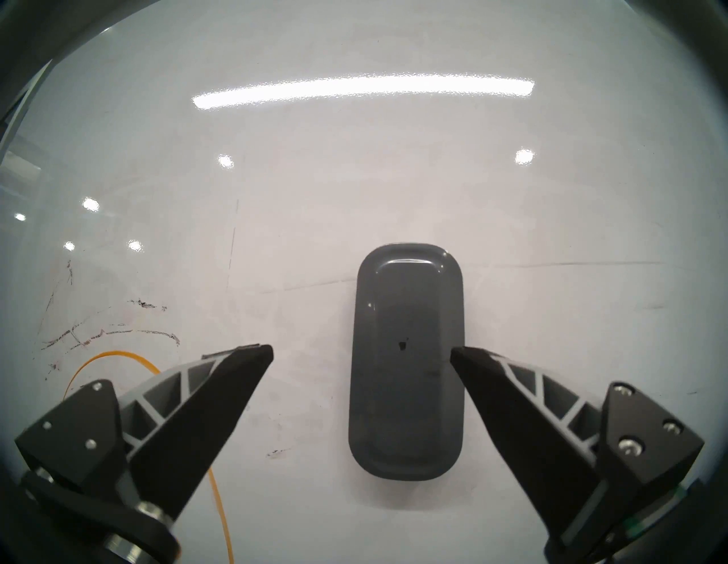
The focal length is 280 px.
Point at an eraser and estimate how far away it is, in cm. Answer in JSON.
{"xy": [405, 361], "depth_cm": 14.0}
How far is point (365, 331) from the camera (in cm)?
14.8
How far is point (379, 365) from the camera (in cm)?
14.2
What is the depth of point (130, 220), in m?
0.22
